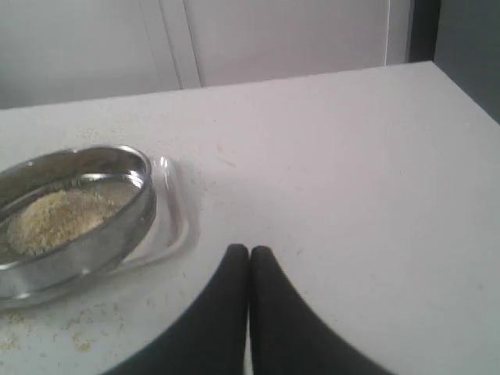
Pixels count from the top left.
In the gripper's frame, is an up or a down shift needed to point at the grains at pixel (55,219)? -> down
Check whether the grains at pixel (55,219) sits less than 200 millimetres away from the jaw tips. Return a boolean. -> False
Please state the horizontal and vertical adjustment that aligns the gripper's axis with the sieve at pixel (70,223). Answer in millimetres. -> left 181, down 118
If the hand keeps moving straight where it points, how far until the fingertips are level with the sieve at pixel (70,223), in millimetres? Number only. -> 260
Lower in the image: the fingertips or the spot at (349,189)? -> The fingertips
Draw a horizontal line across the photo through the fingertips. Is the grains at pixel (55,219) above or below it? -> Above
